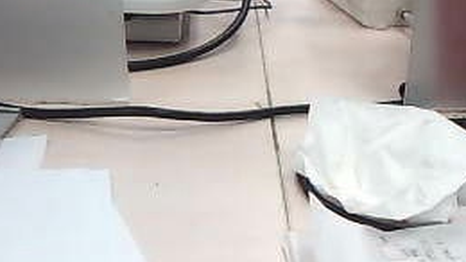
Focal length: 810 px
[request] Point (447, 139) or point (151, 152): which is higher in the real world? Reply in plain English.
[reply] Point (447, 139) is higher.
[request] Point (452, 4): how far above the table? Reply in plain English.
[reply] It's 87 millimeters up.
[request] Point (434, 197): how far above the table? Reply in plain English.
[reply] It's 27 millimeters up.
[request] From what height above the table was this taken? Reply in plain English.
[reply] The camera is at 222 millimeters.
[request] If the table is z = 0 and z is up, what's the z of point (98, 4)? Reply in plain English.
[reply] It's 72 millimeters up.
